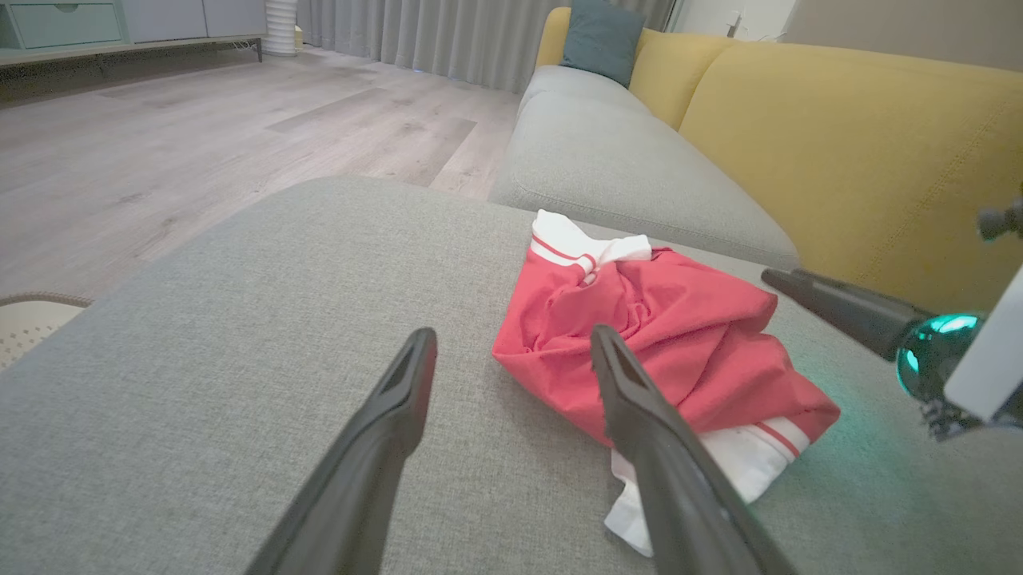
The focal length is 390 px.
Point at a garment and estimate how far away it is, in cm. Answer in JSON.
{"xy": [687, 314], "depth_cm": 21.3}
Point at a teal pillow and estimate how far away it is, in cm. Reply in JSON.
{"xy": [605, 26], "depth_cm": 231.9}
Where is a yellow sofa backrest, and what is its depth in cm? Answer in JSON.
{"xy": [865, 140], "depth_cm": 64.6}
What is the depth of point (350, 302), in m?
0.270
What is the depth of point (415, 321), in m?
0.266
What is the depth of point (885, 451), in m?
0.250
